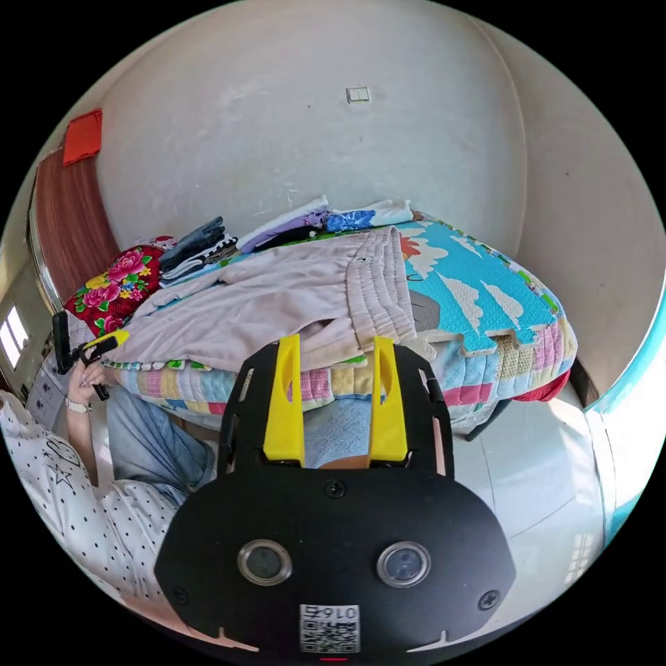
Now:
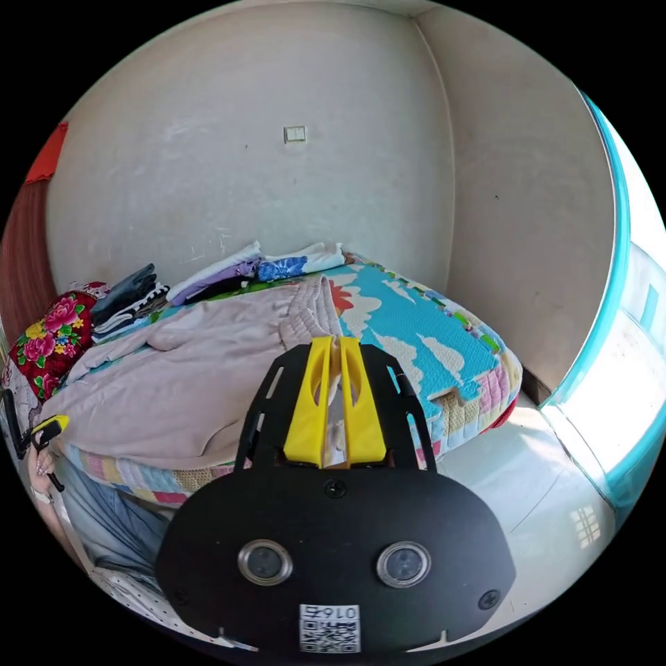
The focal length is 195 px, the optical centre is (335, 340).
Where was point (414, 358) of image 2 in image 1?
[476, 298]
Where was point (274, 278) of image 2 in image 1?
[342, 229]
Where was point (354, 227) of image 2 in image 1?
[423, 187]
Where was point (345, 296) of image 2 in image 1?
[412, 245]
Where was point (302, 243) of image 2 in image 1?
[370, 199]
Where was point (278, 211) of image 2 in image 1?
[345, 168]
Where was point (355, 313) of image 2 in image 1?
[422, 258]
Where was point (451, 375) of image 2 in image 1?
[509, 319]
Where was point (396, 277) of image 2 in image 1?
[464, 234]
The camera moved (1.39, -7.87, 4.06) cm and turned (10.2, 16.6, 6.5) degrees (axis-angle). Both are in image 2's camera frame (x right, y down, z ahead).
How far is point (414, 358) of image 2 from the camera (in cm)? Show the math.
In image 1: (476, 298)
Lens distortion: too large to triangulate
Depth by eye ≈ 37.2 cm
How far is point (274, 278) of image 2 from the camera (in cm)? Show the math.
In image 1: (342, 229)
Lens distortion: too large to triangulate
Depth by eye ≈ 95.2 cm
